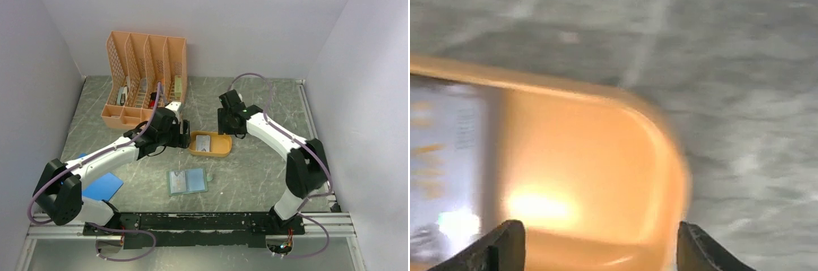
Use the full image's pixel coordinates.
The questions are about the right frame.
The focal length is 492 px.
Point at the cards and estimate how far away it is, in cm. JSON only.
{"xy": [413, 164], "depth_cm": 22.1}
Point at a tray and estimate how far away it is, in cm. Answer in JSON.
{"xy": [656, 181], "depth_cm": 24.4}
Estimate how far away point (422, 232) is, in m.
0.23
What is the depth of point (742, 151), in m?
0.24
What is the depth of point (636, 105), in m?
0.23
